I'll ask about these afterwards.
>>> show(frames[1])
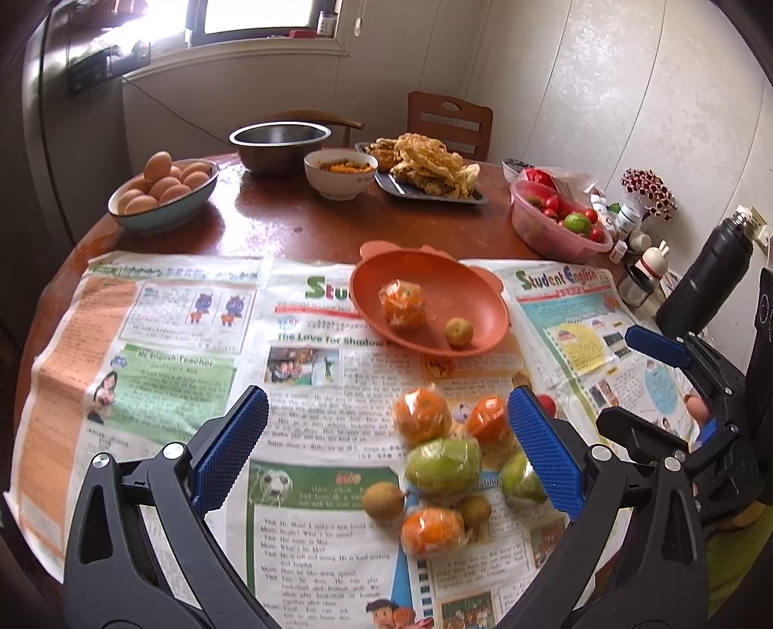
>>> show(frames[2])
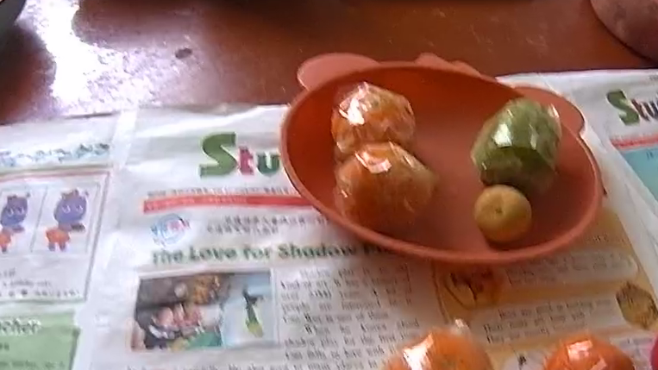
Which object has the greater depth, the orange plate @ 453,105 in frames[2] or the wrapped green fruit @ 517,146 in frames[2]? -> the orange plate
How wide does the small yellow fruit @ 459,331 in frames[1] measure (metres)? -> 0.027m
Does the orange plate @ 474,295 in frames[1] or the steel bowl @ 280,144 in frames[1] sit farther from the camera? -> the steel bowl
